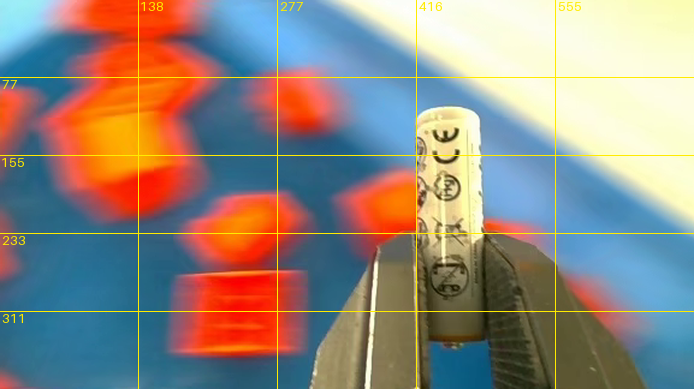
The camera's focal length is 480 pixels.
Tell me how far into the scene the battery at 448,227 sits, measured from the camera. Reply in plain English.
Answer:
It's about 9.2 centimeters away.
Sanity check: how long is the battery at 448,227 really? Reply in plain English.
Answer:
About 4.7 centimeters.
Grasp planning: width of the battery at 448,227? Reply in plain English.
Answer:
1.3 centimeters, roughly.
